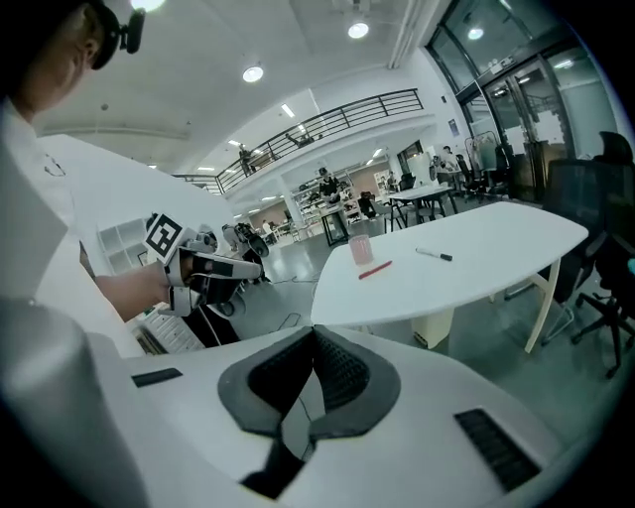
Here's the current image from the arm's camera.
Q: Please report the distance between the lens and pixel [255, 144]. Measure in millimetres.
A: 5066
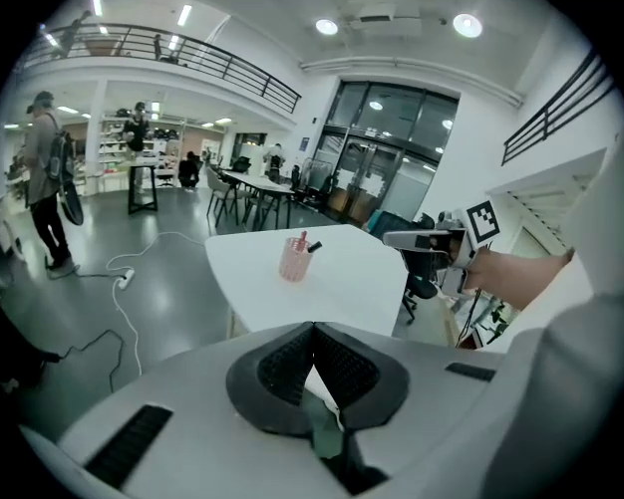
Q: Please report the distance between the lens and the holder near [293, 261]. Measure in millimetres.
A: 406
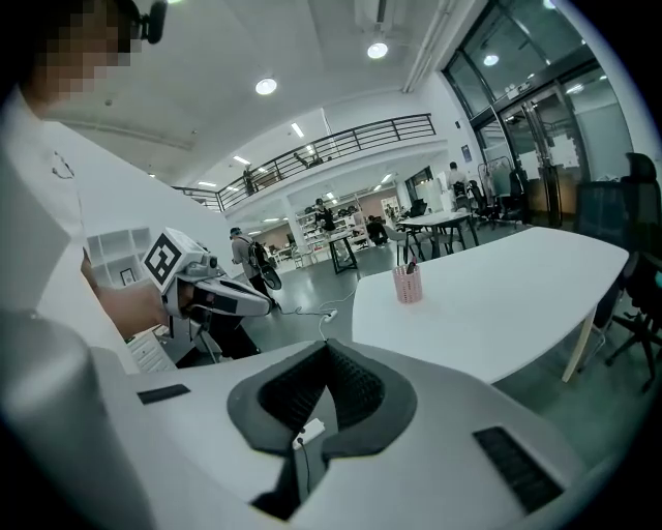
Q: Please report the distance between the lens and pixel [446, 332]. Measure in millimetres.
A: 290
